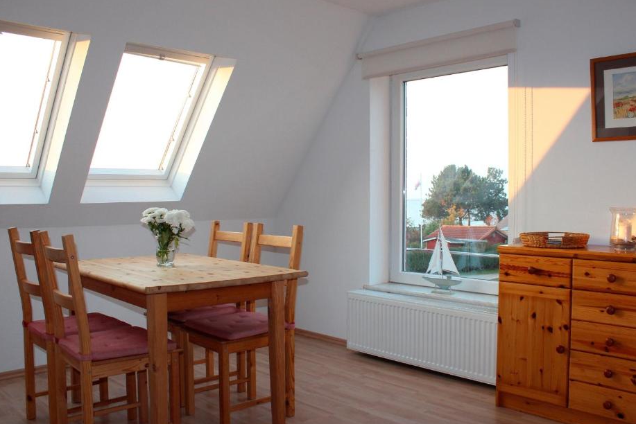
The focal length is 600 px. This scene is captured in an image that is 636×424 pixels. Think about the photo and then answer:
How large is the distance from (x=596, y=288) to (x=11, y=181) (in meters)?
3.42

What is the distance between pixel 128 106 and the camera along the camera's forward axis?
13.3ft

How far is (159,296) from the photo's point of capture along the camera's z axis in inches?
98.5

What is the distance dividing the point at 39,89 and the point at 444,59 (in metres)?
2.50

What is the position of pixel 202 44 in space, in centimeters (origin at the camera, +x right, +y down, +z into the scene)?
(-70, -101, 368)

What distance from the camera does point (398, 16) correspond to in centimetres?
416

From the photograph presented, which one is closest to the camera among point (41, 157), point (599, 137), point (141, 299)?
point (141, 299)

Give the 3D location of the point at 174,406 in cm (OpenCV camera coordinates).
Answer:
(-64, 87, 272)

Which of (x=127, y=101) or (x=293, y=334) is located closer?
(x=293, y=334)

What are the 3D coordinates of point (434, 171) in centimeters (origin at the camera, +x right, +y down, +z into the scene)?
(81, -28, 421)

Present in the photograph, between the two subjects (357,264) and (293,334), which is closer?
(293,334)

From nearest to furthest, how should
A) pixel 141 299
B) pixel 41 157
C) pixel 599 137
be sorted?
pixel 141 299, pixel 599 137, pixel 41 157

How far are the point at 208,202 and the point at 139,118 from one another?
0.82 m

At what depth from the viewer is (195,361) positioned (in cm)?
354

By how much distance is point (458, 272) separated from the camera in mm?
3989

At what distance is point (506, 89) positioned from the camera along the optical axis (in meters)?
3.78

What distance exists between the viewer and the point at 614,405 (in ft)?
9.16

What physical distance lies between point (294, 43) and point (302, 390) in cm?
221

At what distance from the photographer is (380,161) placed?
4.42 metres

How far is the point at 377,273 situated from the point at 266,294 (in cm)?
170

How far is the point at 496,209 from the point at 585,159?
71 centimetres

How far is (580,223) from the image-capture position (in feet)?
10.8

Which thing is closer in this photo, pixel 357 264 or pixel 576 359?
pixel 576 359
